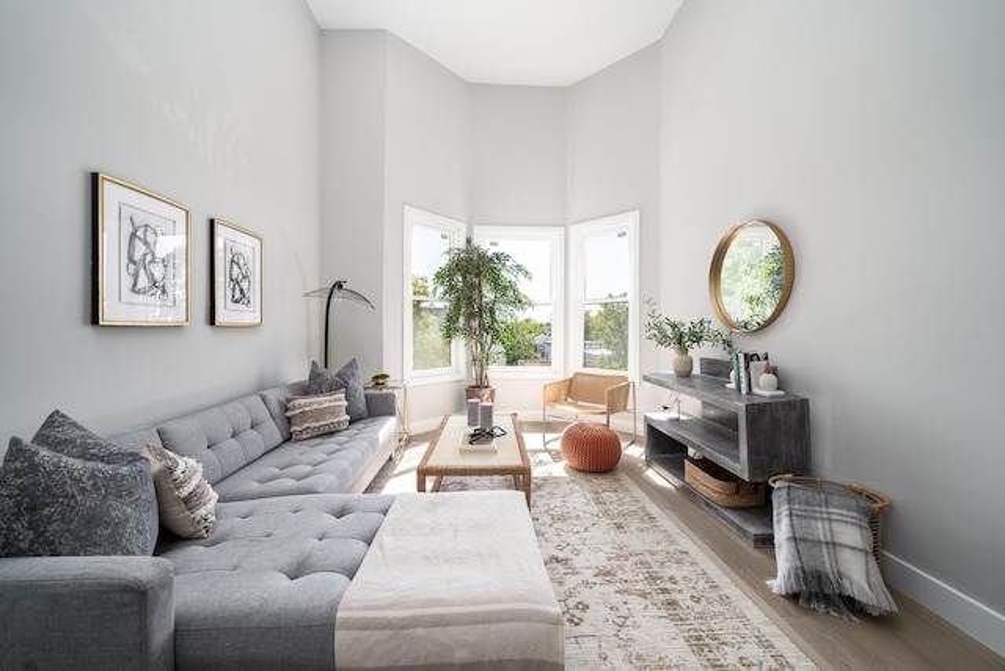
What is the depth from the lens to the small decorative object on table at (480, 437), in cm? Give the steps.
Edges: (462, 436), (506, 436)
Physical span parallel to the image plane ≈ 28.6 cm
Span in the image = 506 - 462 = 44 px
Focal length ≈ 420 px
Distance from the camera = focal length × physical span / span in the image = 420 × 28.6 / 44 = 273.0 cm
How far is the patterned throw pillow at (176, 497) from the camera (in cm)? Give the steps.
Edges: (161, 446), (184, 538)
Physical span parallel to the image plane ≈ 35.2 cm
Span in the image = √((184 - 161)² + (538 - 446)²) = 95 px
Distance from the camera = focal length × physical span / span in the image = 420 × 35.2 / 95 = 155.6 cm
